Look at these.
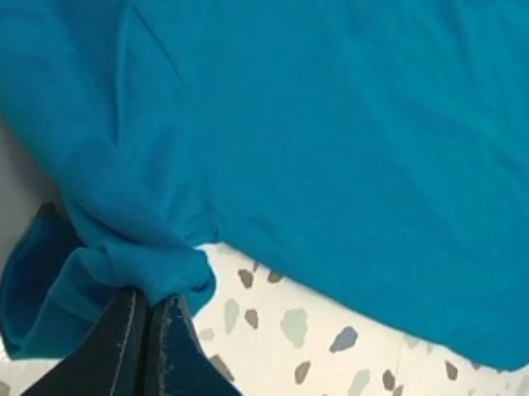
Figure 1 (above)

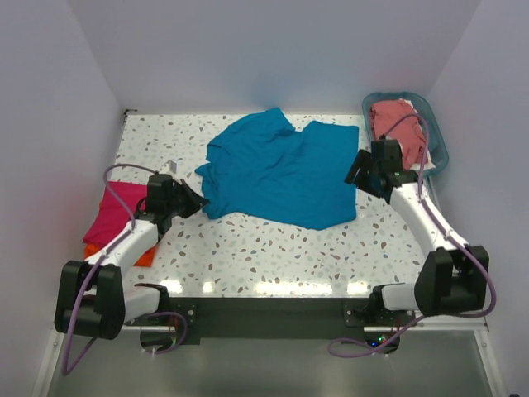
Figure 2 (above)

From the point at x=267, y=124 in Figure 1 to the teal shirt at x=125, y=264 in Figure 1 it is 12.7cm.
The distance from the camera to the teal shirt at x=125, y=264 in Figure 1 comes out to 16.1cm.
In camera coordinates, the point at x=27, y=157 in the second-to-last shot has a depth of 20.3cm.
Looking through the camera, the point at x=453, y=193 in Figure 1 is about 37.7cm away.
